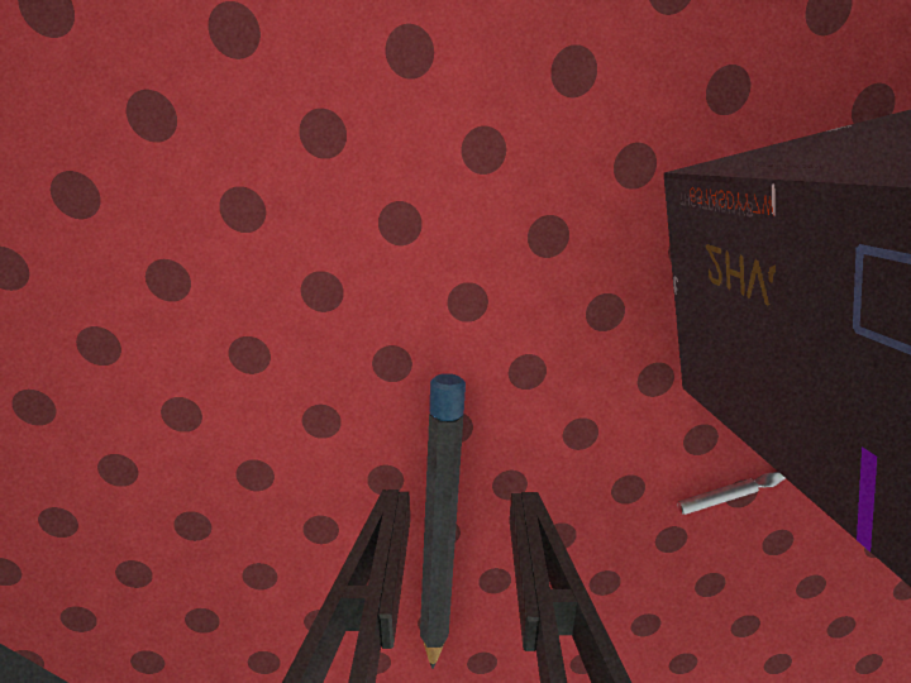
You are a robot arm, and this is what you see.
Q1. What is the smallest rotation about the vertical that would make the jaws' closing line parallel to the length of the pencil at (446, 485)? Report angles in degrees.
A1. 87 deg

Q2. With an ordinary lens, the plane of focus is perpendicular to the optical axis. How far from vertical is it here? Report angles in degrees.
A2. 70 deg

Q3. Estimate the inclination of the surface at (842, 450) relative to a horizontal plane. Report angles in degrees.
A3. 90 deg

